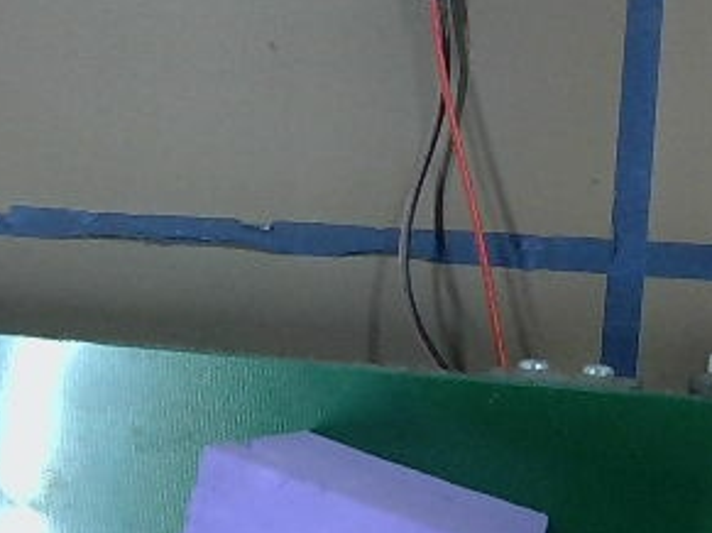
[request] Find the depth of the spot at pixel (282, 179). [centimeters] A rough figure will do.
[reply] Approx. 35 centimeters
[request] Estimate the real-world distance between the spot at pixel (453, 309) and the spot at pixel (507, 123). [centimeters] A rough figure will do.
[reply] Approx. 6 centimeters
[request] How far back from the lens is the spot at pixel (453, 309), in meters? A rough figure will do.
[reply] Approx. 0.33 meters
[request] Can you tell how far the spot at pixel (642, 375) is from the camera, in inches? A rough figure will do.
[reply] Approx. 12 inches
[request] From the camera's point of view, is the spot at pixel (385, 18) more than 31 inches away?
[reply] Nope
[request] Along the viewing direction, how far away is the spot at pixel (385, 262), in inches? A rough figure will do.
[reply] Approx. 13 inches
